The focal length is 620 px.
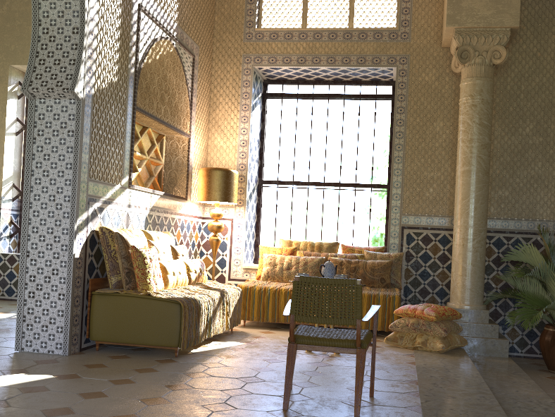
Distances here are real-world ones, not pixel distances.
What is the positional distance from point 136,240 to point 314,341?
11.7 feet

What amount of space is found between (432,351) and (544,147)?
4752 mm

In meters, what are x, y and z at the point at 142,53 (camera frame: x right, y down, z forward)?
(-2.00, -2.29, 9.46)

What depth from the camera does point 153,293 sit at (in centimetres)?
790

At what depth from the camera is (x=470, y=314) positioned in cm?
1048

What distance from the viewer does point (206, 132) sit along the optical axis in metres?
12.6

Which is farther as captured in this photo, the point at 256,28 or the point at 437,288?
the point at 256,28

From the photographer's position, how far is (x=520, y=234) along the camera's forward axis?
37.2ft

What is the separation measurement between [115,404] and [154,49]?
610 cm

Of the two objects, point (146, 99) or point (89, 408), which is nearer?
point (89, 408)

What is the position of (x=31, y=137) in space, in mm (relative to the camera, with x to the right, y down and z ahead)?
(-3005, -855, 7788)

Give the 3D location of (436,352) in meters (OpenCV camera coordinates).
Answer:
(2.34, 2.12, 9.03)

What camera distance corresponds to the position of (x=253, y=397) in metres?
5.92

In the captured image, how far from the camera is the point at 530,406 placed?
6.78 m

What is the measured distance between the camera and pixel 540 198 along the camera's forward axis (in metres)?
11.3

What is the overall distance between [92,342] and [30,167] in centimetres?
236

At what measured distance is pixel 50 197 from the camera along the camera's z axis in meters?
7.71

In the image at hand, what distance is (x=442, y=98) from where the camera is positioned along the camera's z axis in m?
11.8

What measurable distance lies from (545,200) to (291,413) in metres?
7.85

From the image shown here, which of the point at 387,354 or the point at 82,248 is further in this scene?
the point at 387,354

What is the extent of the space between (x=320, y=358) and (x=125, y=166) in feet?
12.6

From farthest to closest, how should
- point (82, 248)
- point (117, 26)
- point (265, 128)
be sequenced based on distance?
point (265, 128) → point (117, 26) → point (82, 248)

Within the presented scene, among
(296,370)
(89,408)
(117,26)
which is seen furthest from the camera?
(117,26)
